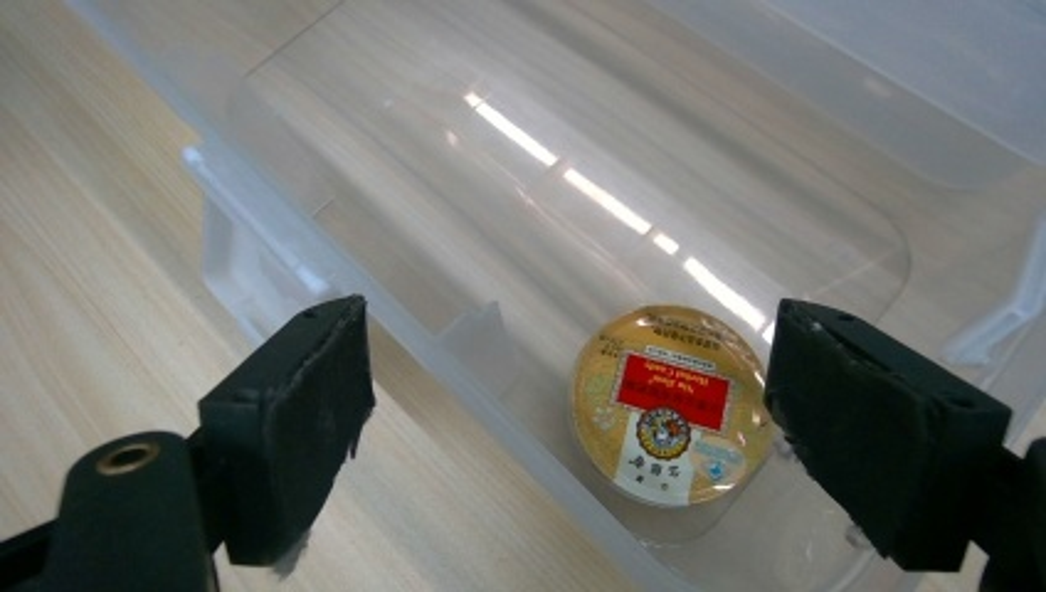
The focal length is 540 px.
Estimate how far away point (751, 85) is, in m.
0.26
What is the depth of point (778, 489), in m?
0.20
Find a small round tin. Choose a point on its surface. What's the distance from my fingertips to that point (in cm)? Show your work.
Where the fingertips would meet: pixel (564, 326), depth ≈ 11.2 cm
Small round tin: pixel (672, 400), depth ≈ 18.3 cm
Ahead = object depth - fingertip depth = 18.3 - 11.2 = 7.1 cm
Right of the fingertips ≈ 4.2 cm
Down from the fingertips ≈ 2.9 cm
Total distance = sqrt(ahead^2 + right^2 + down^2) = sqrt(7.1^2 + 4.2^2 + 2.9^2) = 8.7 cm
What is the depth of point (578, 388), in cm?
18.7
